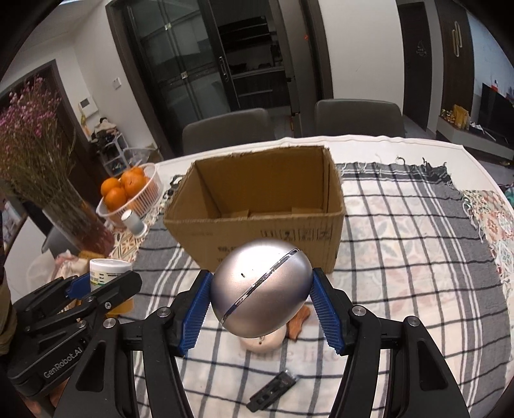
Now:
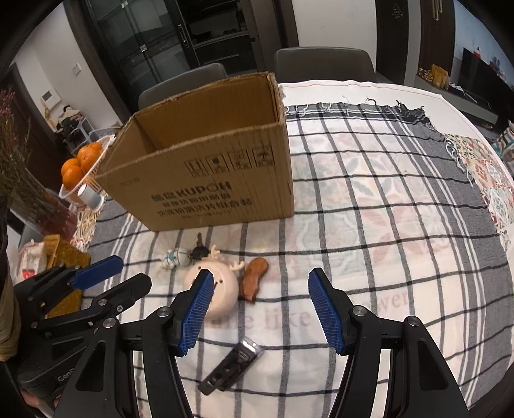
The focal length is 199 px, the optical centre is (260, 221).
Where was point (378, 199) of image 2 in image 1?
[401, 260]
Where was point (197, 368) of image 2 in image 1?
[239, 391]
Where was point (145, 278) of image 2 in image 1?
moved
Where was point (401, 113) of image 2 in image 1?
[426, 173]
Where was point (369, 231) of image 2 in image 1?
[391, 287]
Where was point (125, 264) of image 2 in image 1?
[172, 295]
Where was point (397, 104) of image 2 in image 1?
[423, 162]
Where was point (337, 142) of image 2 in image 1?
[370, 205]
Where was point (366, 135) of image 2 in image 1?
[395, 198]
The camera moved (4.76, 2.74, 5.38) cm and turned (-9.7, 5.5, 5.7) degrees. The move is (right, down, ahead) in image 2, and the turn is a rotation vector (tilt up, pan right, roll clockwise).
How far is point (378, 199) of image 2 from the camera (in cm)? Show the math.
Same point in image 1: (401, 260)
Lens distortion: too large to triangulate
Estimated depth ≈ 25.2 cm
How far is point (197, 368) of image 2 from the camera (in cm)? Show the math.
Same point in image 1: (239, 391)
Lens distortion: too large to triangulate
Estimated depth ≈ 18.3 cm
